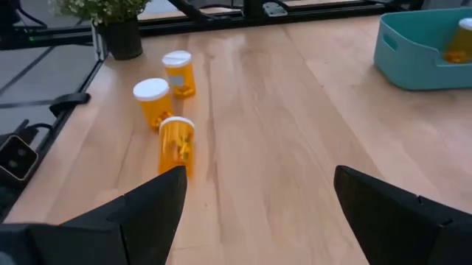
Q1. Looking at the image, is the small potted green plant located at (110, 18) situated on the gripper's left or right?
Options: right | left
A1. left

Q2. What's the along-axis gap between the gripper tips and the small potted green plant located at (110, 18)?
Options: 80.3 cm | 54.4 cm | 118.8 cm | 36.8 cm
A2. 36.8 cm

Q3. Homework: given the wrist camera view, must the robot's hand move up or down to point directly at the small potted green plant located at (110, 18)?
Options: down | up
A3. up

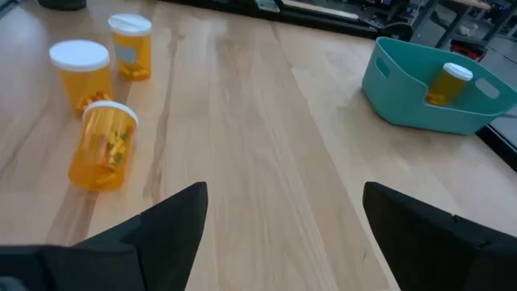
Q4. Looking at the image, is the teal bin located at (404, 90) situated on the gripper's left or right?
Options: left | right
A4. right

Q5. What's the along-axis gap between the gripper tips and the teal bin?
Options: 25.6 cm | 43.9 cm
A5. 25.6 cm

